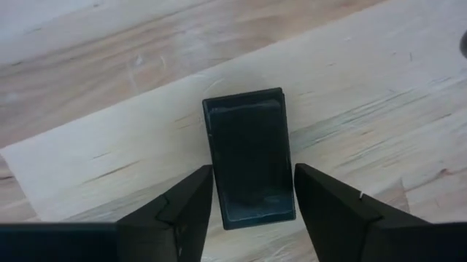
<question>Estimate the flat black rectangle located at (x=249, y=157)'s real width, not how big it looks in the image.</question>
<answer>about 1.3 in</answer>
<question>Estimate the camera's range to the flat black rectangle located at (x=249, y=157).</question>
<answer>about 4.0 in</answer>
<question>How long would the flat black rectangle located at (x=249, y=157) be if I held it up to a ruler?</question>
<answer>about 2.4 in</answer>
